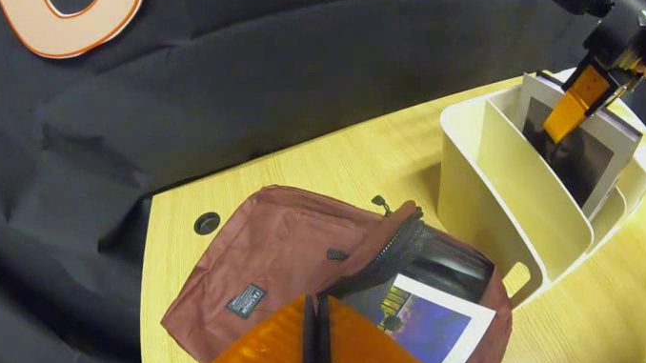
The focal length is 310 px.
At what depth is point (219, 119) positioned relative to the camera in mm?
501

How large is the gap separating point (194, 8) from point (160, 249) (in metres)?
0.477

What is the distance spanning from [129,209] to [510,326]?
70.8 cm

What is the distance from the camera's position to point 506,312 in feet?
0.910

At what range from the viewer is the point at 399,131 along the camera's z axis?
0.620m

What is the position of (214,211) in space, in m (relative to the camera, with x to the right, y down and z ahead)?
(-0.207, 0.065, 0.555)

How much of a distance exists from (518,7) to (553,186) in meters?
0.499

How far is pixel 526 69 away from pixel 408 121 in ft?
1.429

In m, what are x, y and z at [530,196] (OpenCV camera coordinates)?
(0.270, 0.022, 0.330)

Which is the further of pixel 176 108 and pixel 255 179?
pixel 255 179

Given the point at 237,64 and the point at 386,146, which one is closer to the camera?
the point at 237,64

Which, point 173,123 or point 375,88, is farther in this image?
point 375,88

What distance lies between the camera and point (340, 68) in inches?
19.37

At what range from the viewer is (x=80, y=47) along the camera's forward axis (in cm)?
29.0

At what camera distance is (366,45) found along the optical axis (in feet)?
1.528

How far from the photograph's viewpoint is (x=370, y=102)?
1.933 feet

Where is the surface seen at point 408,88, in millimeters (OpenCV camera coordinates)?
(179, -220, 590)

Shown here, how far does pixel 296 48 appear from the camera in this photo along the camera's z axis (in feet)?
1.417

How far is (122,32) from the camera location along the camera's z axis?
30.5cm

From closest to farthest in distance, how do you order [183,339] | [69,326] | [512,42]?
[183,339]
[69,326]
[512,42]

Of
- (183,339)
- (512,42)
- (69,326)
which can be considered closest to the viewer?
(183,339)

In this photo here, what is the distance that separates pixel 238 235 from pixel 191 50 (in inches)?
12.17

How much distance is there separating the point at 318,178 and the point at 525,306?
1.403 ft
